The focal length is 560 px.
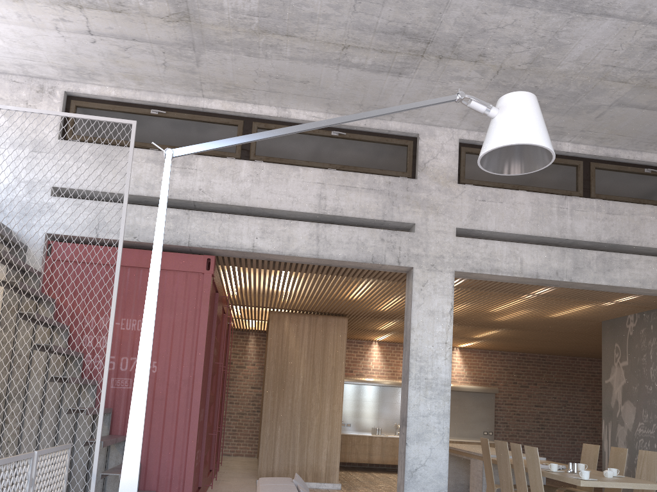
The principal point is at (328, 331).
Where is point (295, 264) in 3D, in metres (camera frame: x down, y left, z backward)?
(-0.84, 0.42, -7.15)

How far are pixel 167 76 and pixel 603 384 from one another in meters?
8.29

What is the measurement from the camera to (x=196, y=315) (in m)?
6.64

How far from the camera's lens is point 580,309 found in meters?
8.91

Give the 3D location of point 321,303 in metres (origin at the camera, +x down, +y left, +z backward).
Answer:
(-0.47, 0.13, -9.82)

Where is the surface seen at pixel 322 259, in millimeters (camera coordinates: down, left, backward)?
(-866, 74, -6804)

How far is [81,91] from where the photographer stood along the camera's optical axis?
668cm

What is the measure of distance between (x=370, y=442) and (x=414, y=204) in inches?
302

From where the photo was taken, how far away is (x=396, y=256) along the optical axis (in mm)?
6910

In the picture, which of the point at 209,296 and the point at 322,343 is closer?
the point at 209,296

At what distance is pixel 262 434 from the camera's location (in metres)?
10.3

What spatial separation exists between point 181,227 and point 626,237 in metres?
5.65

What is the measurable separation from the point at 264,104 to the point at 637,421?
23.8 ft

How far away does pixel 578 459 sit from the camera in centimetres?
1512

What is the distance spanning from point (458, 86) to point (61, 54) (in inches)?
173

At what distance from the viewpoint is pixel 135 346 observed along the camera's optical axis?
650cm

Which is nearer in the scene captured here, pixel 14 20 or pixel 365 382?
pixel 14 20

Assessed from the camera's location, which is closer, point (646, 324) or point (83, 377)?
point (83, 377)

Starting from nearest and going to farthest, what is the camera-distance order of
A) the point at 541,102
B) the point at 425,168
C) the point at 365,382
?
the point at 541,102
the point at 425,168
the point at 365,382

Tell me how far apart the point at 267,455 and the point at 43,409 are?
15.5 feet

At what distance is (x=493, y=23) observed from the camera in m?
5.24

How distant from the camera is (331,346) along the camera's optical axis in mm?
10629

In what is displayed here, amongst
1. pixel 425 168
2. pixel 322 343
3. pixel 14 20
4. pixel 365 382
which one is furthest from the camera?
pixel 365 382
